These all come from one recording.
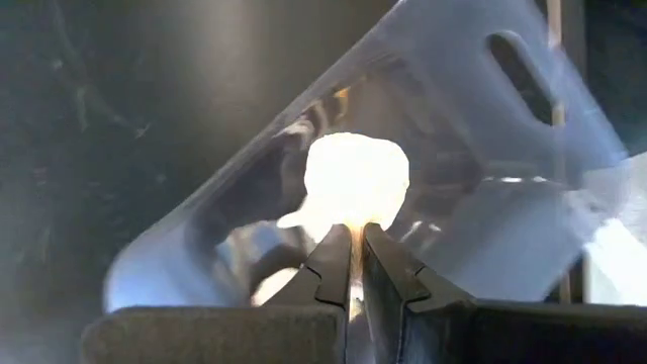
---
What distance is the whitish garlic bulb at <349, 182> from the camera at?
11.6cm.
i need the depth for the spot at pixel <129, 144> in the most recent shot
17.5cm.
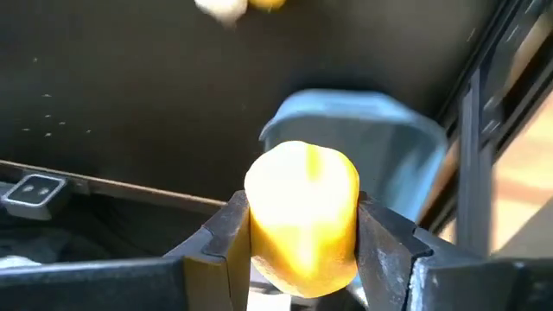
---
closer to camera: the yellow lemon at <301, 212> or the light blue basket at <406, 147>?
The yellow lemon.
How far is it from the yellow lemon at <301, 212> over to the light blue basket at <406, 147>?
17.2cm.
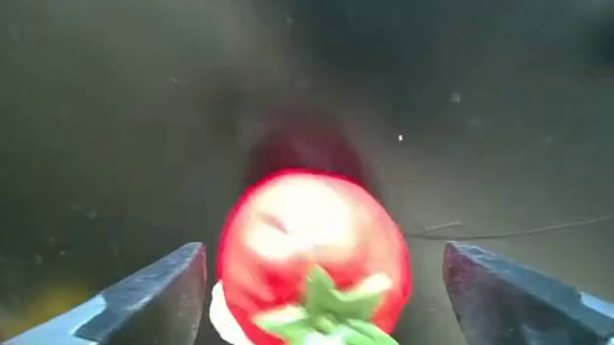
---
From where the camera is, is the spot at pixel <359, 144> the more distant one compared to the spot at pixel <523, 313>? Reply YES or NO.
YES.
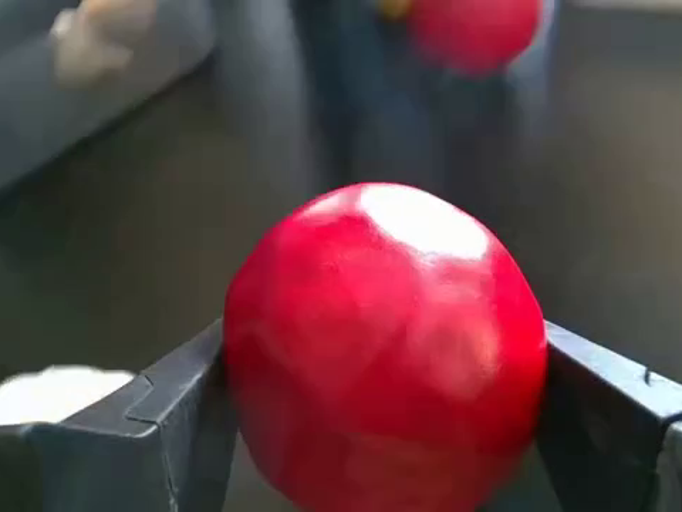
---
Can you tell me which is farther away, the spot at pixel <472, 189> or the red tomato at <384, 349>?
The spot at pixel <472, 189>.
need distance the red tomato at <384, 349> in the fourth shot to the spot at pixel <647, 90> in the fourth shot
25.0cm.
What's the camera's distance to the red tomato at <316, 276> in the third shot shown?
11.9cm.
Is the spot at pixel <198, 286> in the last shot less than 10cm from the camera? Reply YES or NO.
NO.
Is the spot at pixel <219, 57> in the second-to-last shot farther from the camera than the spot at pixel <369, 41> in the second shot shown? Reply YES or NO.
NO.
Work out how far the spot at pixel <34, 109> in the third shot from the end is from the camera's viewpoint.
30.2cm.
